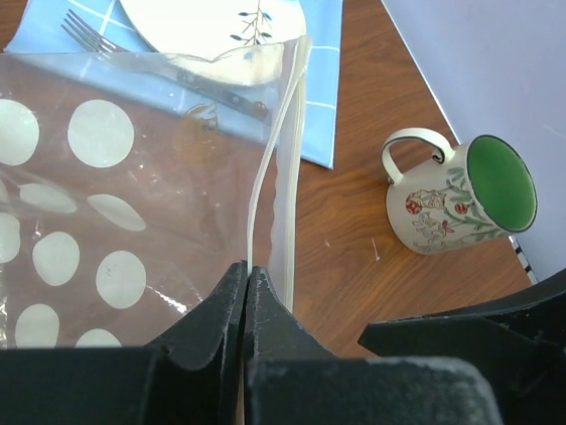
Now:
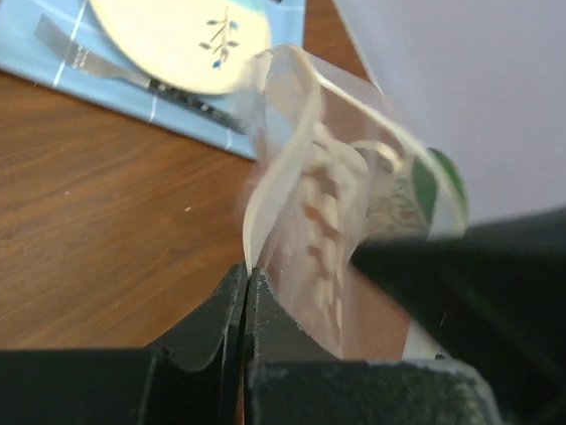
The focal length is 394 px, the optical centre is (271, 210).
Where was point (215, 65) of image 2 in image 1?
[246, 57]
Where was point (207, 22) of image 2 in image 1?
[239, 14]
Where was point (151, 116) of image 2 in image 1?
[179, 108]
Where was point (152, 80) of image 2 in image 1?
[178, 72]
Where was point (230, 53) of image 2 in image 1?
[262, 45]
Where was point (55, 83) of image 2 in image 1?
[82, 76]
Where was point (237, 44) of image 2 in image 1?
[270, 36]
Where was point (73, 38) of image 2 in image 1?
[101, 34]
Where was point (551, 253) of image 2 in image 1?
moved
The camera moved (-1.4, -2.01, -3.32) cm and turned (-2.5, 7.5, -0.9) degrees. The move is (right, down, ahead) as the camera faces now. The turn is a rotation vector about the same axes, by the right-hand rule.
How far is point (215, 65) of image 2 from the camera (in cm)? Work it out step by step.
Same point in image 1: (246, 57)
Lens distortion: small
Corrected for the turn = (246, 57) rotated by (2.5, -7.5, 0.9) degrees = (195, 33)
Shift in y = 33 - 65 = -32 px
Pixels from centre = 33 - 210 = -177 px
Depth = (focal length × move down - pixels from centre × move ahead) / shift = (394 × (-2.01) - (-177) × (-3.32)) / (-32) = (-791.94 - 587.64) / (-32) = -1379.58 / (-32) = 43.1 cm
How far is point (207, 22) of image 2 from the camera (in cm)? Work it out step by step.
Same point in image 1: (239, 14)
Lens distortion: small
Corrected for the turn = (239, 14) rotated by (2.5, -7.5, 0.9) degrees = (188, -13)
Shift in y = -13 - 22 = -35 px
Pixels from centre = -13 - 210 = -223 px
Depth = (focal length × move down - pixels from centre × move ahead) / shift = (394 × (-2.01) - (-223) × (-3.32)) / (-35) = (-791.94 - 740.36) / (-35) = -1532.3 / (-35) = 43.8 cm
